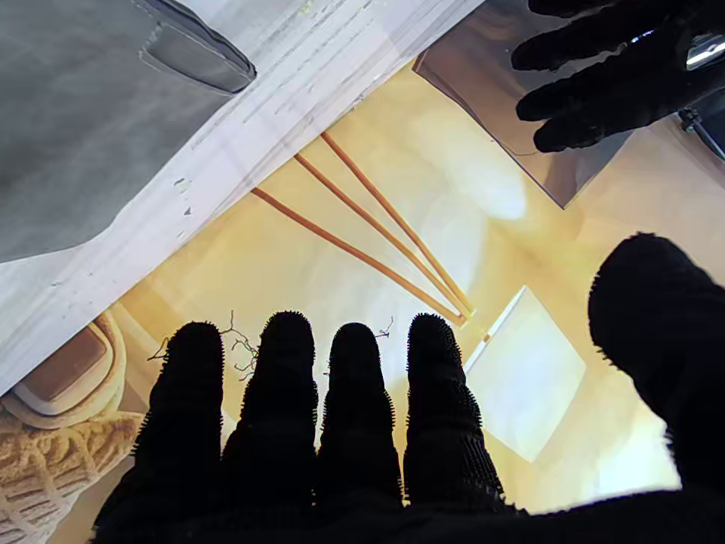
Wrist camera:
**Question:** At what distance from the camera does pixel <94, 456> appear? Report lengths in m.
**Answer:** Its depth is about 0.437 m.

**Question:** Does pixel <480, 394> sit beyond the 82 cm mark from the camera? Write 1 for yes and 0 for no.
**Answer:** 0

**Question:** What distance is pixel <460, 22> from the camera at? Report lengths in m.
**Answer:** Roughly 0.837 m from the viewpoint.

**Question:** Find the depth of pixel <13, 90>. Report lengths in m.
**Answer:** The depth is 0.131 m.

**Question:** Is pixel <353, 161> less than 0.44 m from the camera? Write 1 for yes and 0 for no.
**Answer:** 0

